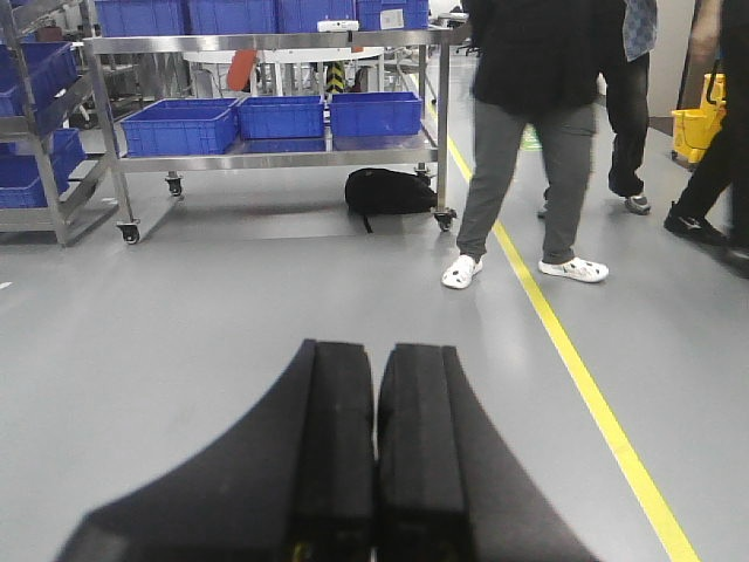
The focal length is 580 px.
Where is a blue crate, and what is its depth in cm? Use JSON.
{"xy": [378, 114], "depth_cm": 273.8}
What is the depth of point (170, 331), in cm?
186.5
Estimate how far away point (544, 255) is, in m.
2.217
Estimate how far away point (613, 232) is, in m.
2.580
